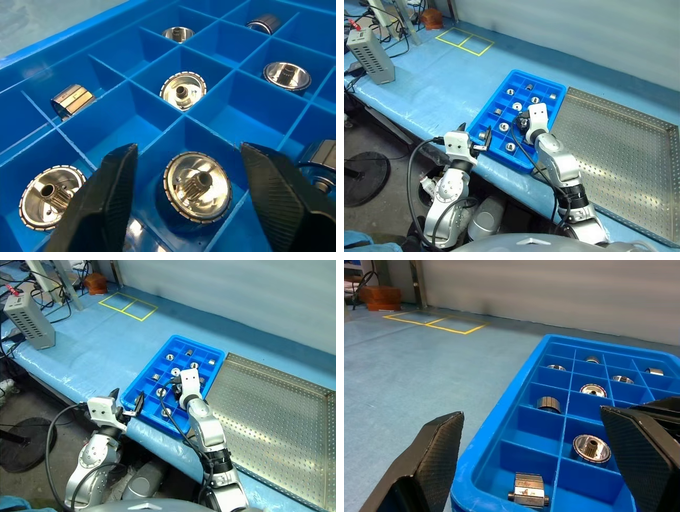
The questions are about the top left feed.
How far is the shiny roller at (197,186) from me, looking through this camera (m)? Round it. 0.10 metres
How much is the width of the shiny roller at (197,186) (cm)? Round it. 4 centimetres
